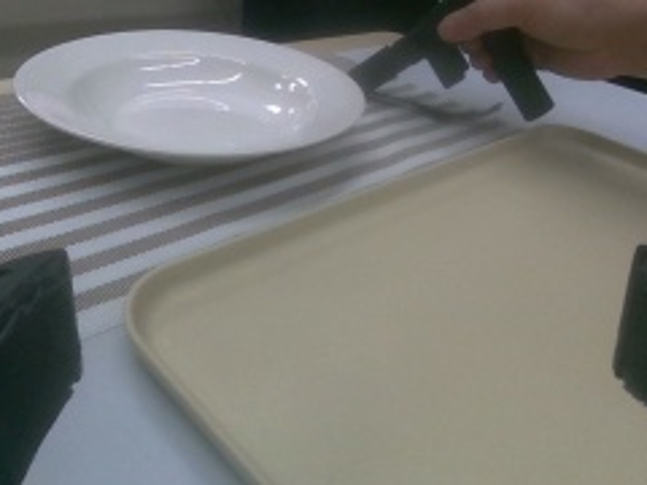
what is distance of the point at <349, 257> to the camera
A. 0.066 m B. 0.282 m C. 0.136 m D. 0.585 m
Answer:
B
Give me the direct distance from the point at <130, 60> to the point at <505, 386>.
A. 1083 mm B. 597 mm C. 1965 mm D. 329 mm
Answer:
D
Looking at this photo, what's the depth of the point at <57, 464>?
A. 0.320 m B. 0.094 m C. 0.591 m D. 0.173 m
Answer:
D
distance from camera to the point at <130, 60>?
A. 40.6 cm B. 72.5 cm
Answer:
A
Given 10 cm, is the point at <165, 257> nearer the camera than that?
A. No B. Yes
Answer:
A
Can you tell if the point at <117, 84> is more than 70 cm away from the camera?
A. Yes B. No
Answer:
B
